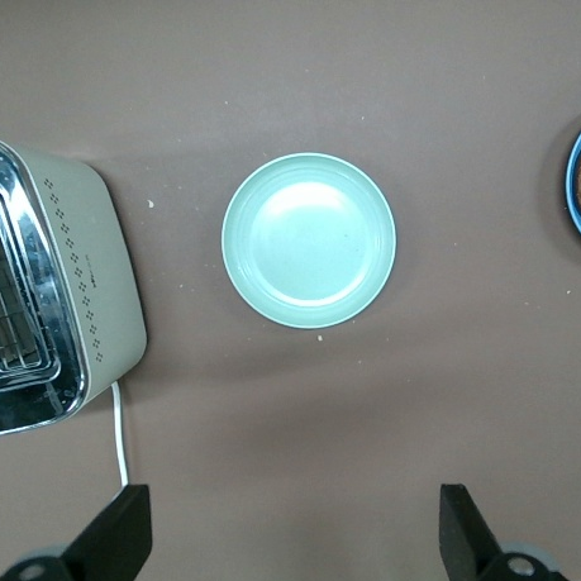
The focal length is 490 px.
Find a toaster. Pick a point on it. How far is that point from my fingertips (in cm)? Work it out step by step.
Where the fingertips would meet: at (297, 494), depth: about 16.4 cm
Toaster: at (22, 220), depth: about 39.2 cm
Ahead = object depth - fingertip depth = 39.2 - 16.4 = 22.8 cm
Right of the fingertips: about -23.7 cm
Down from the fingertips: about -13.4 cm
Distance = sqrt(ahead^2 + right^2 + down^2) = sqrt(22.8^2 + (-23.7)^2 + (-13.4)^2) = 35.5 cm
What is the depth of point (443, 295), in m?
0.602
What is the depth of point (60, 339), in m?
0.411
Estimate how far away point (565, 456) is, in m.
0.645
